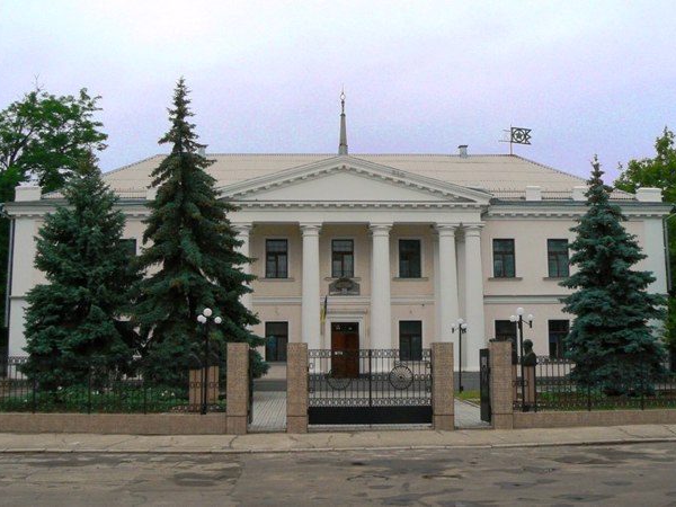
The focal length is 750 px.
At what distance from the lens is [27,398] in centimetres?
1786

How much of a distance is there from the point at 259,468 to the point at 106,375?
632cm

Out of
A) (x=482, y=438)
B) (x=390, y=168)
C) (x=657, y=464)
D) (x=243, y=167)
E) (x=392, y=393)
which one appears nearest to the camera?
(x=657, y=464)

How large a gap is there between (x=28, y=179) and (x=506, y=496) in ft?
118

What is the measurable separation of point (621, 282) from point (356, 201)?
14.1 meters

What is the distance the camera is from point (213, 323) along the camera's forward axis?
72.7ft

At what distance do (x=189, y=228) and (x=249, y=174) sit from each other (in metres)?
17.6

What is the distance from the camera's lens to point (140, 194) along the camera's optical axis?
36.1 meters

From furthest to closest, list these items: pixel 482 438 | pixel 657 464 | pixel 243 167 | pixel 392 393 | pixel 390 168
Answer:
pixel 243 167 → pixel 390 168 → pixel 392 393 → pixel 482 438 → pixel 657 464

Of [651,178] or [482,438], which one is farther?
[651,178]

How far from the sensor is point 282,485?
10.8 meters

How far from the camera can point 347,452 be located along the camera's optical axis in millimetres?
14742

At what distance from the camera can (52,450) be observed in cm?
1488

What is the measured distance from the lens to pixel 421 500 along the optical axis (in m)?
9.35

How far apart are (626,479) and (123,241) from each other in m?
18.6

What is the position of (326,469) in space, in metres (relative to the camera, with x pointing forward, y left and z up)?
(12.33, 0.19, -3.54)

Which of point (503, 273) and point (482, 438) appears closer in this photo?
point (482, 438)

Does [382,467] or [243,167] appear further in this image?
[243,167]

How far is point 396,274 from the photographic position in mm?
35973

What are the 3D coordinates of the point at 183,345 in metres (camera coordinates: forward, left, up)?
(21.23, 4.38, -2.60)

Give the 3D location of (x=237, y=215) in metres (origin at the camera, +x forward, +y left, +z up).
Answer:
(34.06, 4.57, 1.71)

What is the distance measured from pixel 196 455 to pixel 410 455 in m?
4.09

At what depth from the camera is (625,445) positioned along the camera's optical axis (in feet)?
49.7
